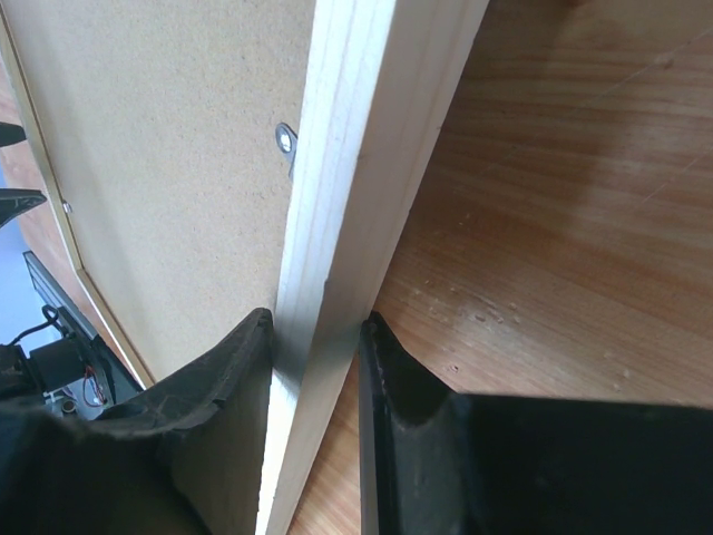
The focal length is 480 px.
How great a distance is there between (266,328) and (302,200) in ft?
0.146

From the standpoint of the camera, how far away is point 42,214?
59.2 cm

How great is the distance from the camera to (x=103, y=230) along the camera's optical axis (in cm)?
35.5

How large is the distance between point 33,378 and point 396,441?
678 millimetres

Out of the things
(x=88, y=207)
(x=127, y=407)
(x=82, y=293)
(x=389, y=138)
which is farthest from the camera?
(x=82, y=293)

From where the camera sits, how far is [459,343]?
0.162 meters

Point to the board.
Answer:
(162, 145)

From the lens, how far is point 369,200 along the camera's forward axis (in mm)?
104

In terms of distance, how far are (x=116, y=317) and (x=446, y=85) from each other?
43.6 centimetres

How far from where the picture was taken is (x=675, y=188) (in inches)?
4.12

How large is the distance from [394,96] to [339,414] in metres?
0.172

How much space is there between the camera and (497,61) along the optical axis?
0.400 feet

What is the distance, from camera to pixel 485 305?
150 millimetres

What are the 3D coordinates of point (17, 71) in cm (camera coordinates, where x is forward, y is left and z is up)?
(33.7, 25.3, 14.6)

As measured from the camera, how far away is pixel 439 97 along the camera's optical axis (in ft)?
0.323

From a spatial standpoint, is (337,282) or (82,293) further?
(82,293)

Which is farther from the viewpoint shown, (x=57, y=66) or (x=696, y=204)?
(x=57, y=66)

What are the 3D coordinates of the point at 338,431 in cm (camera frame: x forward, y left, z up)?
(23.4, 0.9, -8.0)
